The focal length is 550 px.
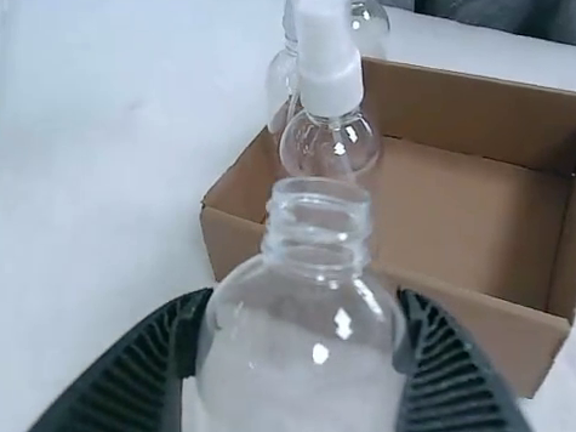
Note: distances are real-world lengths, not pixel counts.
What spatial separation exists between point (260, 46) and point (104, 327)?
0.316m

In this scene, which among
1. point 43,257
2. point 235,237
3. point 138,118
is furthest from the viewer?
point 138,118

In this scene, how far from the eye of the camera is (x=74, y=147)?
40.3cm

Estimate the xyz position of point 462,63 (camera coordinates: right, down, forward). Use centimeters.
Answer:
(14.5, -12.6, 46.0)

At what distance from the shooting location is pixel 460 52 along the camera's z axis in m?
0.473

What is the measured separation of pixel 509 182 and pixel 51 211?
0.957ft

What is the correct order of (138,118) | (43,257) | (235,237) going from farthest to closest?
(138,118) → (43,257) → (235,237)

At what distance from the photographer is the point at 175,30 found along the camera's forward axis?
1.768 feet

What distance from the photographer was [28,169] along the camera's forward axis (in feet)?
1.270

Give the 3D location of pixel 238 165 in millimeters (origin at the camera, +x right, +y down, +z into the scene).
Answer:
(-25, -25, 276)

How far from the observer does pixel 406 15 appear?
53.3cm

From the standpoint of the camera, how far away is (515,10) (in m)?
0.464

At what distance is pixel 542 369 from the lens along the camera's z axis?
21.3 centimetres

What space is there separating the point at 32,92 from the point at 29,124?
51 mm

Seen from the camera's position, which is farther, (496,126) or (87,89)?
(87,89)

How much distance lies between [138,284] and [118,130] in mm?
160

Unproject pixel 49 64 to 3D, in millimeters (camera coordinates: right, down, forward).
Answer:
(-219, -139, 501)

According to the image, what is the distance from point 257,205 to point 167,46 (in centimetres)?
28.2

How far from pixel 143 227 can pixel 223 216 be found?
0.112 metres

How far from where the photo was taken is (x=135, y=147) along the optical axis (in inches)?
15.79

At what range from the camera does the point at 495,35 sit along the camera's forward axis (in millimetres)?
493

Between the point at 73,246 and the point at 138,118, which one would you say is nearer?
the point at 73,246

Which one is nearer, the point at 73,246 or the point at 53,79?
the point at 73,246
